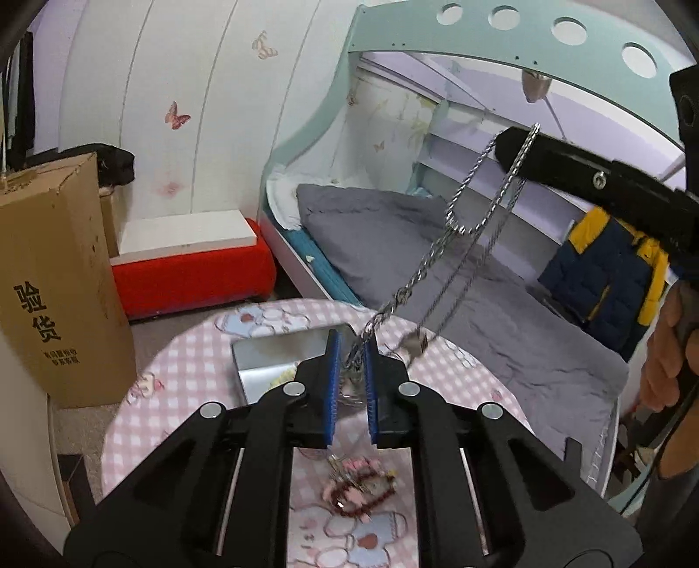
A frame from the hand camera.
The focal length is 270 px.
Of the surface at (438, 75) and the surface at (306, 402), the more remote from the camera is the surface at (438, 75).
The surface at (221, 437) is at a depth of 6 centimetres.
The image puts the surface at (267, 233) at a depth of 134 centimetres.
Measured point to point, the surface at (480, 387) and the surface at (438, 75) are 191 centimetres apart.
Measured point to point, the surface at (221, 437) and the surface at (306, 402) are 3 centimetres apart.
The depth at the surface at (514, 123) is 130 centimetres.
